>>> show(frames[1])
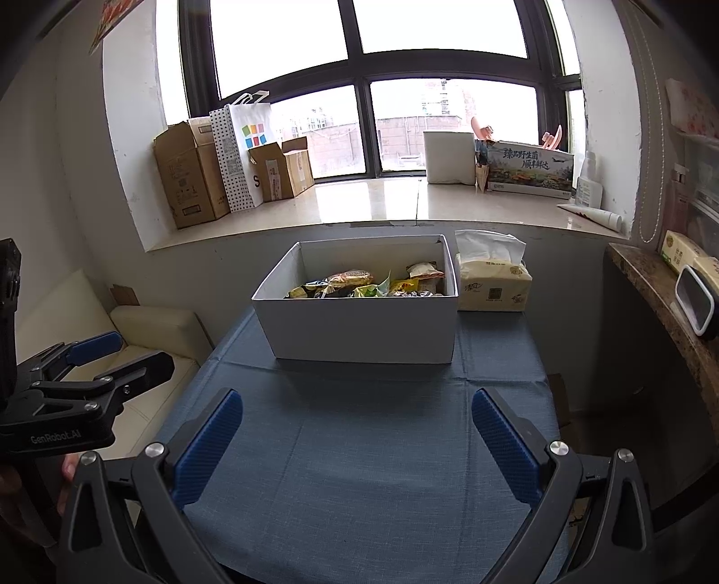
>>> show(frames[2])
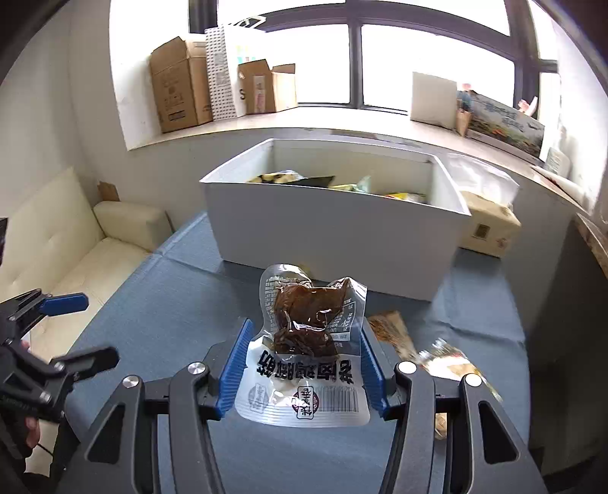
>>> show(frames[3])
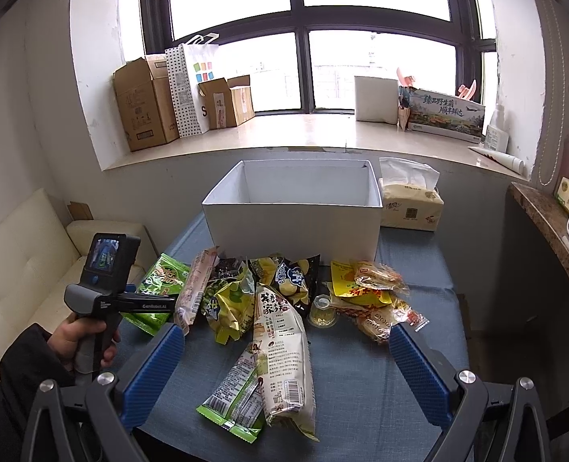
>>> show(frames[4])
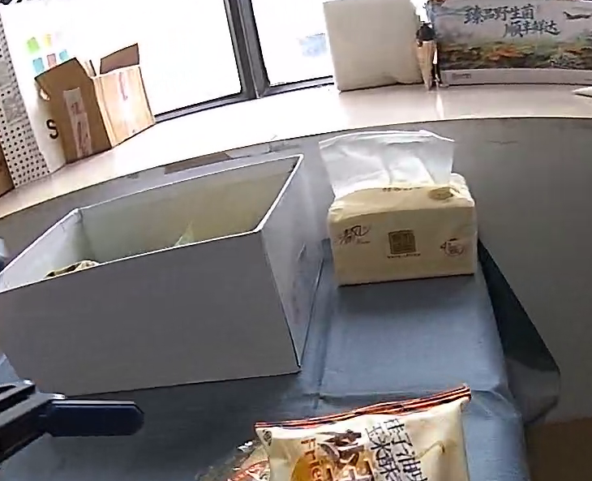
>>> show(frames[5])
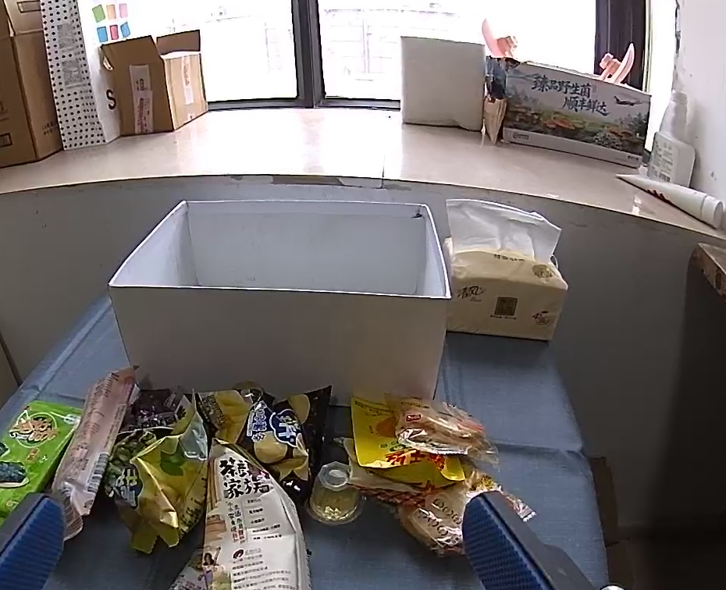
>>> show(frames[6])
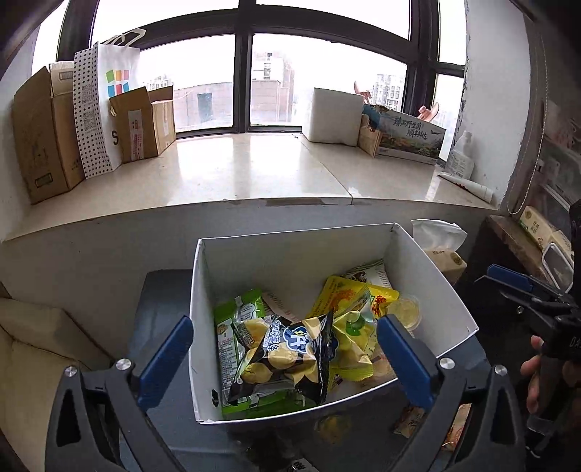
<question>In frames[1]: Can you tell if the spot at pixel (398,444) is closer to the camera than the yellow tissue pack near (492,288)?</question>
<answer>Yep.</answer>
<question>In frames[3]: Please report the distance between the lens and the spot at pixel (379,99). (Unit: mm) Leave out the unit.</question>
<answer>755</answer>
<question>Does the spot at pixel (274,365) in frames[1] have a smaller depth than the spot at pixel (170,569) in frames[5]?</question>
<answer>Nope.</answer>
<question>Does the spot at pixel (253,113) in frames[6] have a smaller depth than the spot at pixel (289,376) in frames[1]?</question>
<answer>Nope.</answer>
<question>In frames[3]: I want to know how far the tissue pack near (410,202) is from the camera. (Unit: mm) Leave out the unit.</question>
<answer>444</answer>
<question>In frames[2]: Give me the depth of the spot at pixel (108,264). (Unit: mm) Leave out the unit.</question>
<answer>738</answer>
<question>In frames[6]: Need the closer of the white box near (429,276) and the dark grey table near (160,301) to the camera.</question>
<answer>white box</answer>
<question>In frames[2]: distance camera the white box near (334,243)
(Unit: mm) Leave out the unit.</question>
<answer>235</answer>
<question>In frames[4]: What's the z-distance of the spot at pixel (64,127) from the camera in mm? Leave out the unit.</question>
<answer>971</answer>
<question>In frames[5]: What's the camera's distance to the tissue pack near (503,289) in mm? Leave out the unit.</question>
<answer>503</answer>
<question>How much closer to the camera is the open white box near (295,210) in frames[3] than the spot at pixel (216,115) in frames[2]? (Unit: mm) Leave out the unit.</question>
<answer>340</answer>
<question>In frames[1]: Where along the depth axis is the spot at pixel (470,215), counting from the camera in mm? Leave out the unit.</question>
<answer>530</answer>
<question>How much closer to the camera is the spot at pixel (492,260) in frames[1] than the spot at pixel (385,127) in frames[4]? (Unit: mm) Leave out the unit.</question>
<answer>107</answer>
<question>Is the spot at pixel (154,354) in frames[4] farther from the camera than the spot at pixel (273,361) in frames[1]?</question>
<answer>Nope.</answer>
